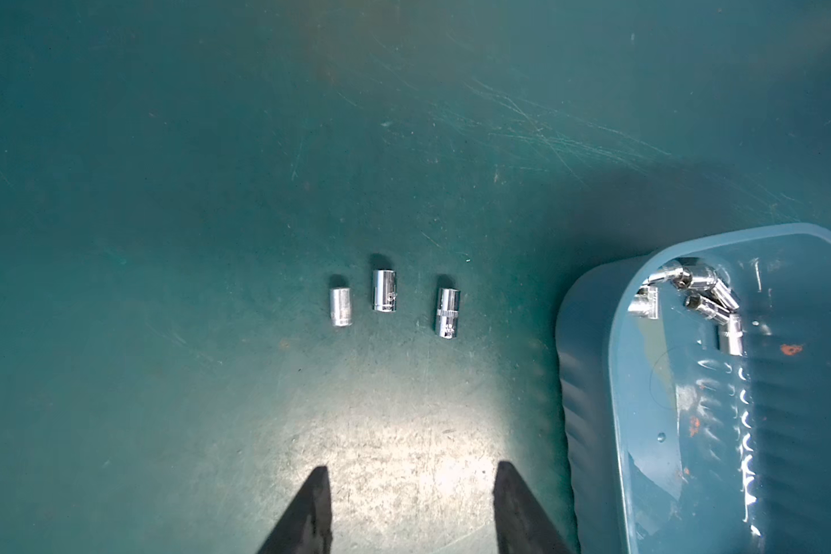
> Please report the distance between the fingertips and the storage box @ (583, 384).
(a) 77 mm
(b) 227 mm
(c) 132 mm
c
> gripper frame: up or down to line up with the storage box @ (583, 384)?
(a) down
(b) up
a
